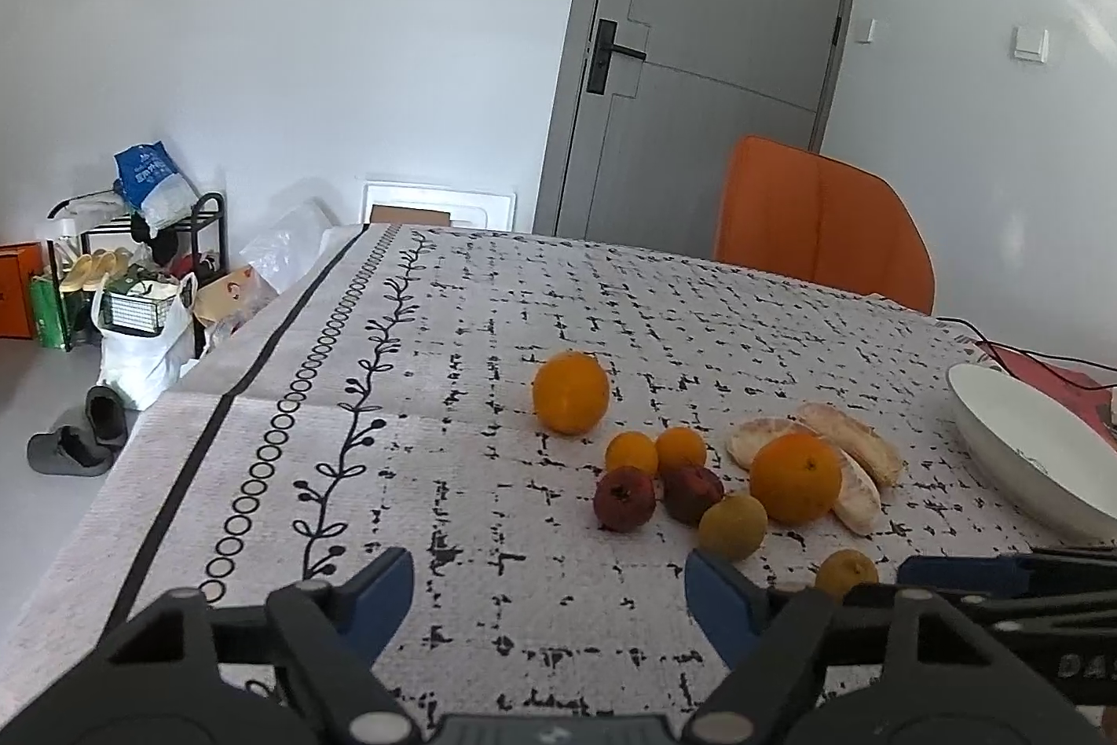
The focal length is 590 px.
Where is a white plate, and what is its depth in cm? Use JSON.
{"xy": [1027, 442], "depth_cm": 36.5}
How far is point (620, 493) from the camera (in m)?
0.225
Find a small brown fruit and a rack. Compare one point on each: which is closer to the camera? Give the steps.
Small brown fruit: pixel (626, 491), depth ≈ 22.4 cm
Rack: pixel (211, 207), depth ≈ 154.8 cm
Compare the depths: 22.4 < 154.8
Closer: small brown fruit
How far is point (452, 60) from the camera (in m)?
1.447
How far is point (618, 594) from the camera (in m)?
0.198
